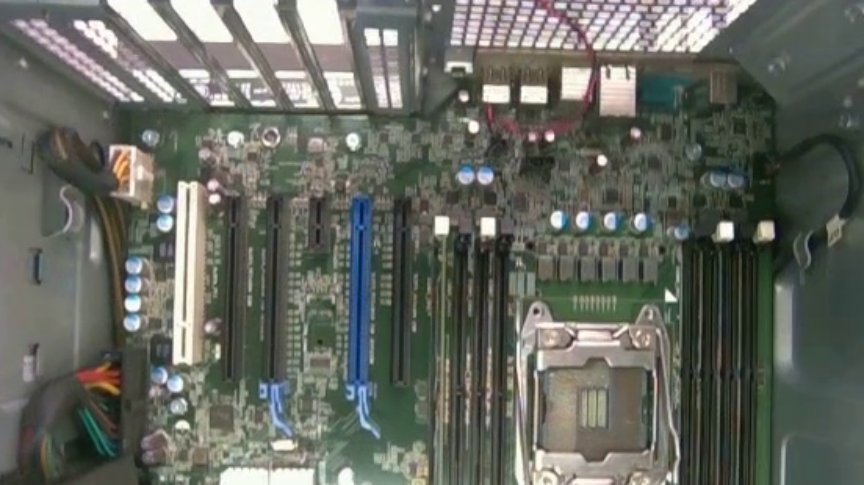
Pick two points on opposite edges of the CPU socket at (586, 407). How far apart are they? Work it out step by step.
Actual span ≈ 7.6 cm
Edges: (517, 407), (670, 407)
Apparent span = 670 - 517 = 153 px
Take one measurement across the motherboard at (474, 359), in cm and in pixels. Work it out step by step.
Actual span ≈ 30.6 cm
Edges: (153, 366), (769, 353)
Apparent span = √((769 - 153)² + (366 - 353)²) = 616 px
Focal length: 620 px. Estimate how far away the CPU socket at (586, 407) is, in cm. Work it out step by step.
Depth = focal length · actual span / apparent span = 620 · 7.6 / 153 = 30.8 cm
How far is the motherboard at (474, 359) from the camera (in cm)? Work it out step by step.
Depth = focal length · actual span / apparent span = 620 · 30.6 / 616 = 30.8 cm
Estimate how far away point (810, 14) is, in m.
0.212
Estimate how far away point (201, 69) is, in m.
0.255
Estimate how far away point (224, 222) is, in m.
0.303
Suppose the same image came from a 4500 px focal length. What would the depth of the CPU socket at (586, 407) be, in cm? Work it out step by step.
Depth = focal length · actual span / apparent span = 4500 · 7.6 / 153 = 223.5 cm
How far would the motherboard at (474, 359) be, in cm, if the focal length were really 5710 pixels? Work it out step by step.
Depth = focal length · actual span / apparent span = 5710 · 30.6 / 616 = 283.6 cm
